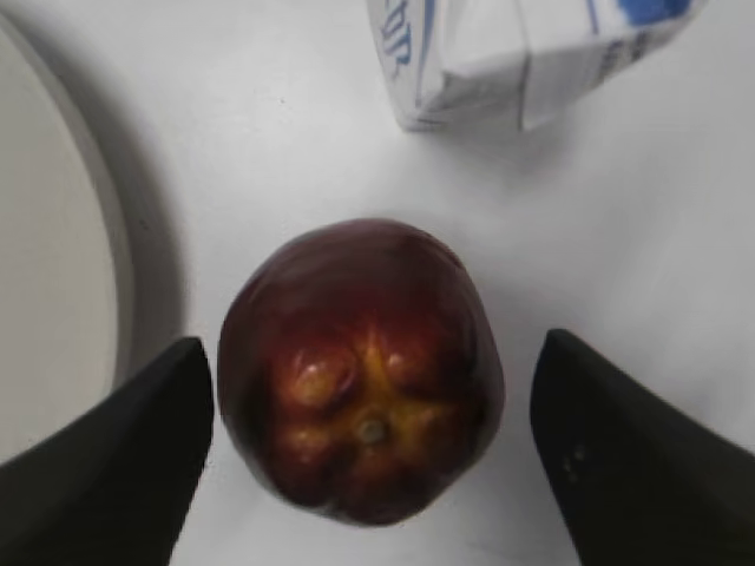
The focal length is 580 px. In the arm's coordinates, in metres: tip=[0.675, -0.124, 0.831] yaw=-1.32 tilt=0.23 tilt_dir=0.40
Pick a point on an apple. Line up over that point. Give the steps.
Apple: pixel (359, 366)
Where the gripper would land: (374, 383)
Error right in the picture ≈ -0.001 m
Error up in the picture ≈ 0.015 m
Picture right, in the arm's axes = (cos(yaw), sin(yaw)) = (cos(-1.32), sin(-1.32)) = (0.248, -0.969)
Picture up, in the arm's axes = (-sin(yaw), cos(yaw)) = (0.969, 0.248)
Move = error right · picture right + error up · picture up = -0.001 · (0.248, -0.969) + 0.015 · (0.969, 0.248) = (0.014, 0.005) m
New position = tip + move = (0.675, -0.124) + (0.014, 0.005) = (0.689, -0.119) m
Distance to move = √(0.014² + 0.005²) = 0.015 m
Lined up to begin with (within 0.02 m)? 0.015 < 0.02, so yes
